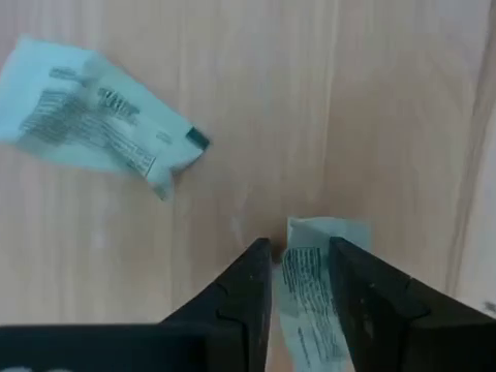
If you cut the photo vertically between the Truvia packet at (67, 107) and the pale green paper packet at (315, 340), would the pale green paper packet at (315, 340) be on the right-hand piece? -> yes
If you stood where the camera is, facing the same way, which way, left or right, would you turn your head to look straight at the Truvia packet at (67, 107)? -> left
